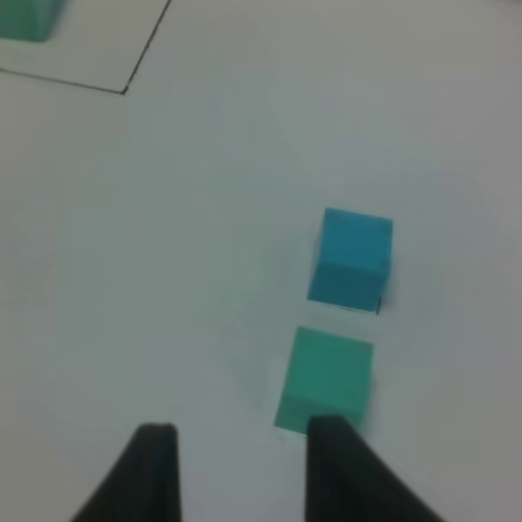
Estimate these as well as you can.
Prompt: Robot, how far are your fingertips from the blue block located at 351,267? Use centimeters. A rough figure will do.
Response: 30 cm

Prompt: whats the distance to the teal-green cube located at 331,366 from the gripper fingers
Use centimeters. A rough figure will do.
Response: 25 cm

